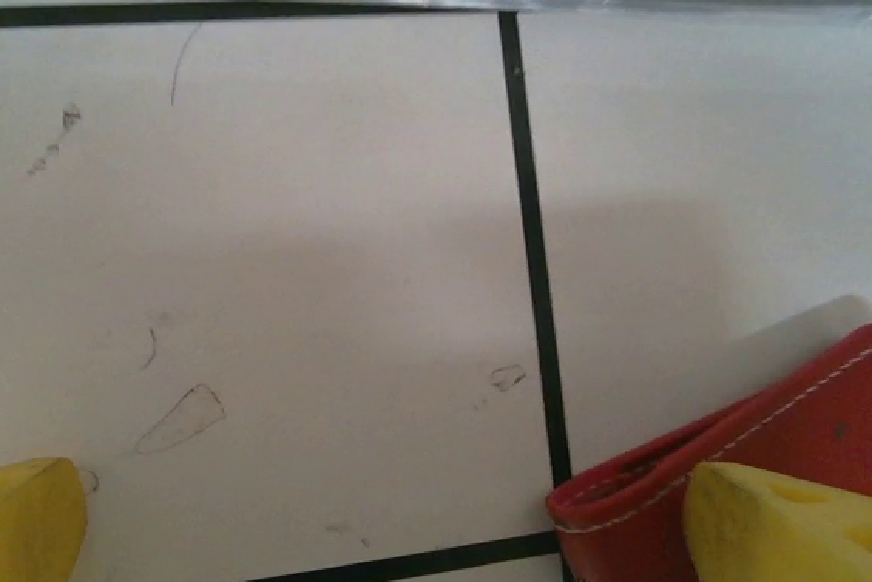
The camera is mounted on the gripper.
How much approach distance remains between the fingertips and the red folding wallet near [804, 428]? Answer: 1.3 cm.
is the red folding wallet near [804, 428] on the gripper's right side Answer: Yes.
